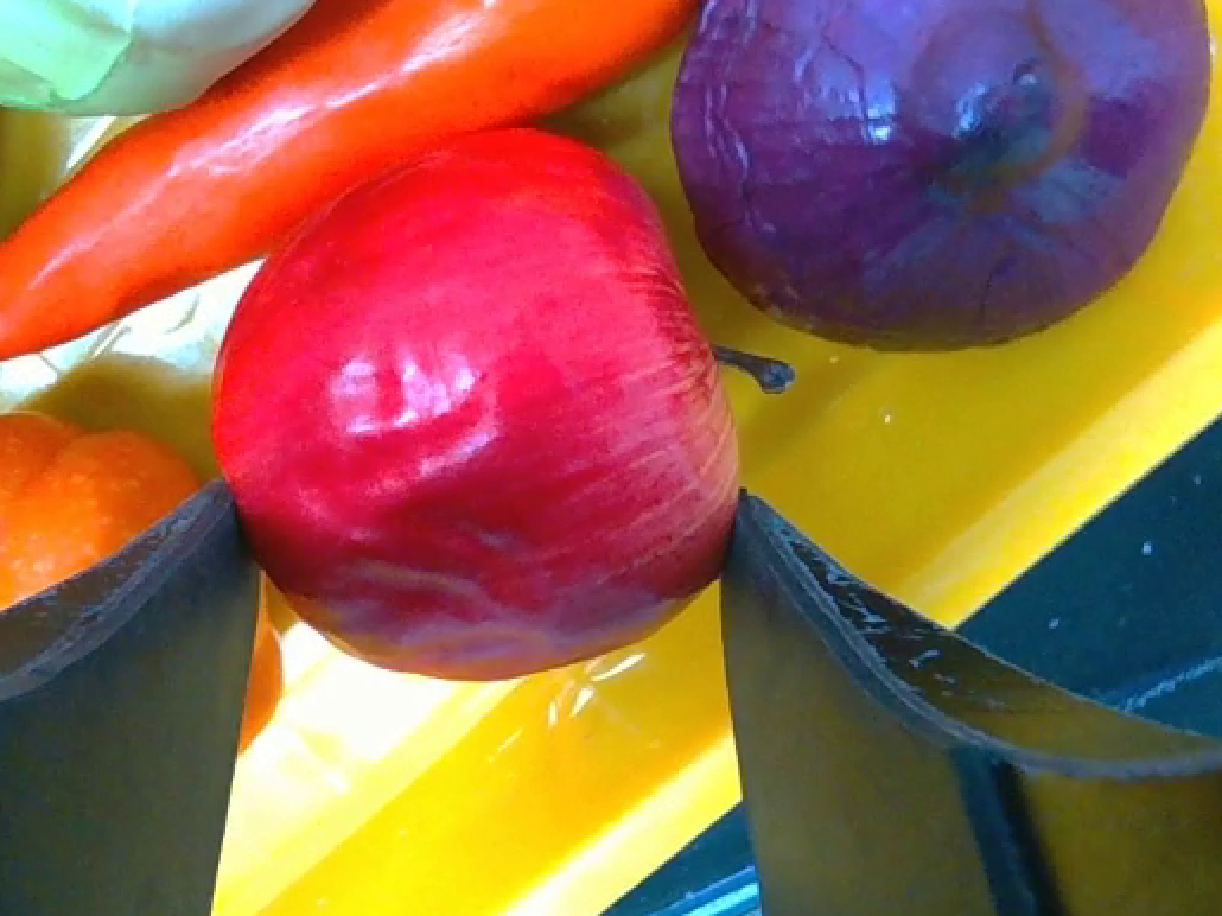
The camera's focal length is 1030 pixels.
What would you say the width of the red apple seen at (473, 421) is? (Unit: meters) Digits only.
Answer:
0.060
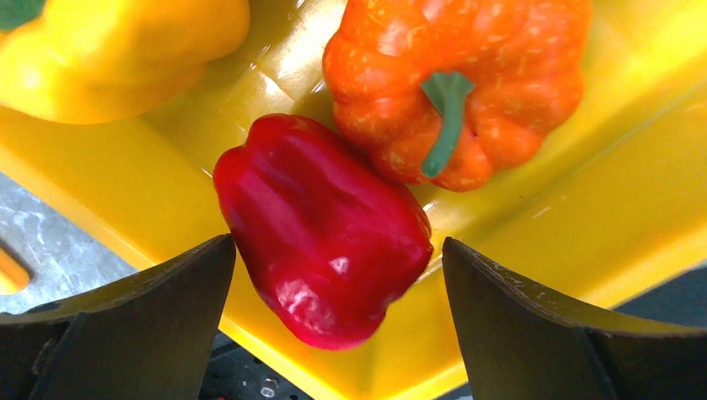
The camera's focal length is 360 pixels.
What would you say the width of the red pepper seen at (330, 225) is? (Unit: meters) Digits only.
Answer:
0.059
